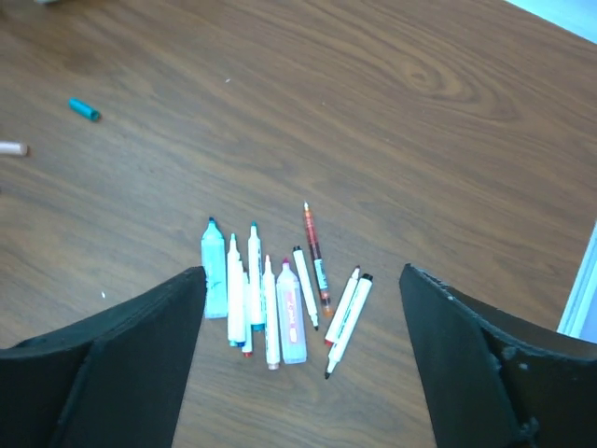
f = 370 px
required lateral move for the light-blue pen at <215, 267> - left
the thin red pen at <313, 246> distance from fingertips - 233 millimetres
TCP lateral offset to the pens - left 35 millimetres
